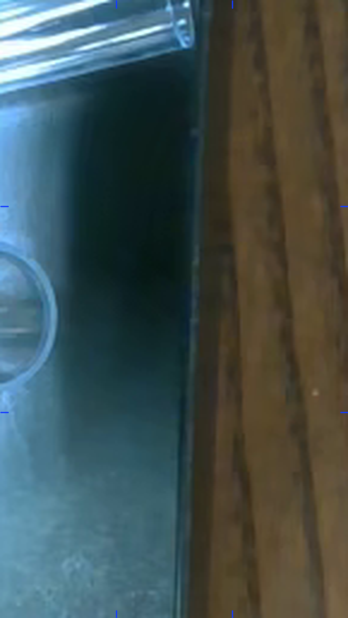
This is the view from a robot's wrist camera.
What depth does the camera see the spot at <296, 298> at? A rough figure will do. 13 centimeters.
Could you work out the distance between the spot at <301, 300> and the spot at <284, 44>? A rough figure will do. 4 centimeters.
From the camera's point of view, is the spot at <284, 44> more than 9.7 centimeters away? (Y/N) Y.
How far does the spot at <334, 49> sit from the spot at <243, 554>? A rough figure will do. 9 centimeters.
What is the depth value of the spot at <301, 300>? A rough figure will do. 13 centimeters.
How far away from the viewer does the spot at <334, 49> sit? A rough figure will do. 13 centimeters.
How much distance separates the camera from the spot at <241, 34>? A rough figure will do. 13 centimeters.
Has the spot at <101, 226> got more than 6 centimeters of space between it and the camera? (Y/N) Y.
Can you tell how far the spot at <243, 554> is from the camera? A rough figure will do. 13 centimeters.
